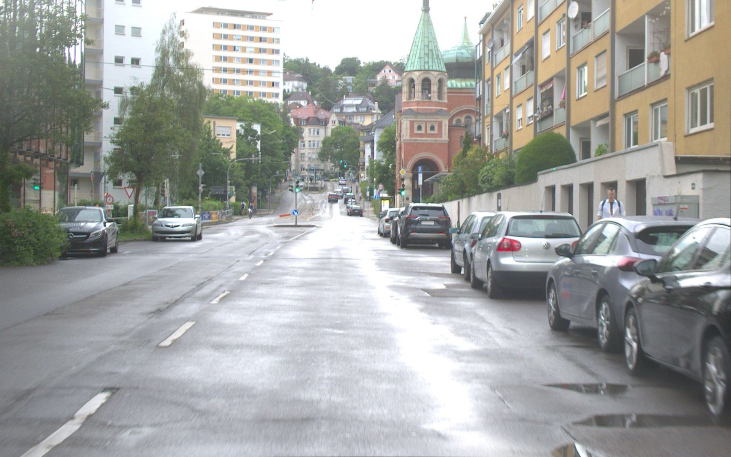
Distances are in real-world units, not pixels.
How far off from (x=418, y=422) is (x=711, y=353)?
223 cm

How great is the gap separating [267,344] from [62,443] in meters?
5.46

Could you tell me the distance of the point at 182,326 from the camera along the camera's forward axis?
1487cm

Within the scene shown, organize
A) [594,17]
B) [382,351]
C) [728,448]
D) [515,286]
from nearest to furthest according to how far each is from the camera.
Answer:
[728,448], [382,351], [515,286], [594,17]

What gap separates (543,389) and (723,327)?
1810 millimetres

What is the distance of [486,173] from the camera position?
6446 centimetres

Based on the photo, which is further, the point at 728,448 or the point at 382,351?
the point at 382,351

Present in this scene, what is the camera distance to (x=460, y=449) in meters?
8.15

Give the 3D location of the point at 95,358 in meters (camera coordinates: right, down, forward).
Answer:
(-2.47, 1.24, 12.05)

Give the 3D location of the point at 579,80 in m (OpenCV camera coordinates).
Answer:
(9.62, -6.33, 58.00)

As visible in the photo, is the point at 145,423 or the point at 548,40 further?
the point at 548,40

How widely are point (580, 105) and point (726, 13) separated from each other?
21.7 metres

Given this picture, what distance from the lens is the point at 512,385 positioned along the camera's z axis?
10829 mm

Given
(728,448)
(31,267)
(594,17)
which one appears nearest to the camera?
(728,448)

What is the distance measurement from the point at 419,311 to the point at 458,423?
8.64 meters

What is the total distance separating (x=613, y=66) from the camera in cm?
5190

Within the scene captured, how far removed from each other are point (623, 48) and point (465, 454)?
4275 centimetres

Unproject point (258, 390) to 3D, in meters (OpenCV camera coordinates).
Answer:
(-0.82, 1.29, 10.18)

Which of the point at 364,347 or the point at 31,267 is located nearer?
the point at 364,347

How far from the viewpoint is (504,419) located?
9.29 metres

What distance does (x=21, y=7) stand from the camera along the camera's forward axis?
3291cm

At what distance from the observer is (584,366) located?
12.1m

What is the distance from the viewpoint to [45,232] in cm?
3174
